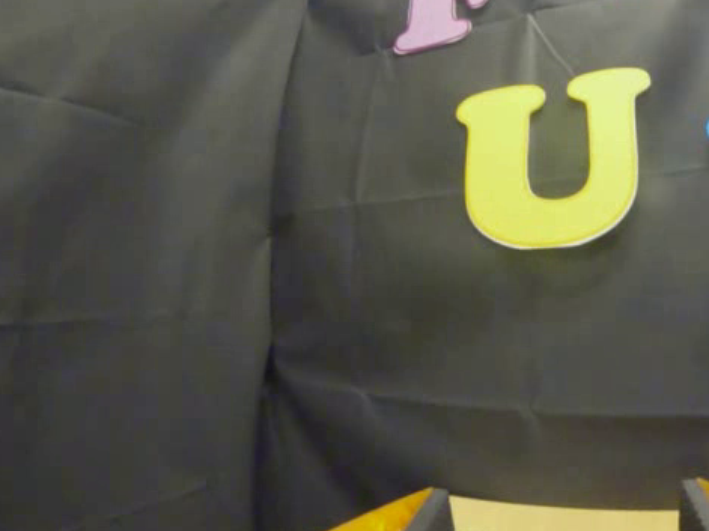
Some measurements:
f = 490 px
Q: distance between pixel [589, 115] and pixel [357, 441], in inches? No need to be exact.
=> Somewhere around 17 in.
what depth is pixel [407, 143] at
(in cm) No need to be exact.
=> 46 cm, roughly.
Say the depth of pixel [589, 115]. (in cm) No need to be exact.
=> Around 34 cm.
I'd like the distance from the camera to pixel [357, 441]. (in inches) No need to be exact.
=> That's 19 in.
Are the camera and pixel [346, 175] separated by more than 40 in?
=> no
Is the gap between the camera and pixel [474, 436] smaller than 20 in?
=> yes
